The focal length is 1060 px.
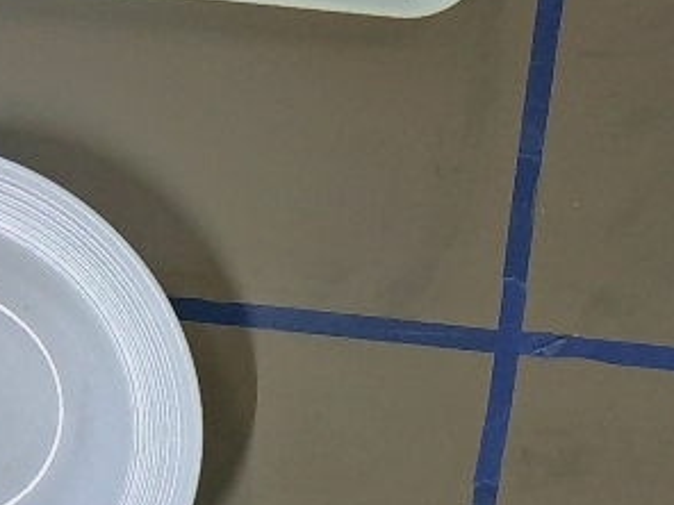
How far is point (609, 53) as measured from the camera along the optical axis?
415 mm

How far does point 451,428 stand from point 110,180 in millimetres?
173

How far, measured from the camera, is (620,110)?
419mm

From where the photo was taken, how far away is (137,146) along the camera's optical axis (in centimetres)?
42.7

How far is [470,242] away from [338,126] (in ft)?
0.233

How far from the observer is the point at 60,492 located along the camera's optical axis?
1.447ft

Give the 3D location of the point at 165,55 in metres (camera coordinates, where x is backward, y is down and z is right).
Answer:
(-0.421, -0.078, -0.068)

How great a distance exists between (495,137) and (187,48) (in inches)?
4.98

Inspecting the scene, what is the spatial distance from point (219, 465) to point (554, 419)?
0.465 feet

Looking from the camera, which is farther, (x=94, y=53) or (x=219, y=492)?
(x=219, y=492)

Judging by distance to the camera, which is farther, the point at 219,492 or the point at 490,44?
the point at 219,492

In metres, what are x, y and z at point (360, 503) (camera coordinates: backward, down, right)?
(-0.448, 0.107, 0.010)

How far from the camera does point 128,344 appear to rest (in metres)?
0.413

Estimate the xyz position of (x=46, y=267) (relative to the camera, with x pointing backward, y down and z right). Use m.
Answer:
(-0.411, 0.006, -0.111)

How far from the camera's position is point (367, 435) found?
0.443 meters

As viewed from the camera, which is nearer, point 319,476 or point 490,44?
point 490,44

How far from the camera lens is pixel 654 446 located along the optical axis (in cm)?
44.0

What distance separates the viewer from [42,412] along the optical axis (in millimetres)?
439

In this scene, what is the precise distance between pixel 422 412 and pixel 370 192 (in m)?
0.095

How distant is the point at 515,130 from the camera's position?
0.421m

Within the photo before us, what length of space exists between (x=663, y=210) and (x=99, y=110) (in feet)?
0.754
